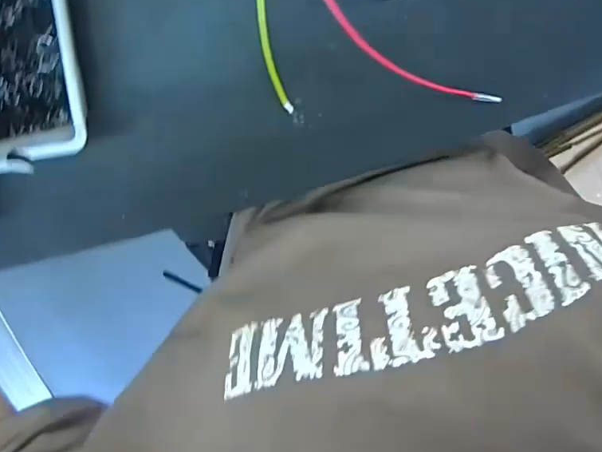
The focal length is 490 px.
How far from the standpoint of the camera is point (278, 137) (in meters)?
0.37

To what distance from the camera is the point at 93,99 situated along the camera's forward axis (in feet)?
1.13

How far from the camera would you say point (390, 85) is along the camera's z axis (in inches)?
13.86

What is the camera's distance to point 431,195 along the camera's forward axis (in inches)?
14.48

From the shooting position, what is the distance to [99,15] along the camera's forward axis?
0.32m

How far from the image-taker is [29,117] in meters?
0.34

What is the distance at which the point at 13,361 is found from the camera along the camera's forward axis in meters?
1.34

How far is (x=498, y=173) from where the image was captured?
0.37m
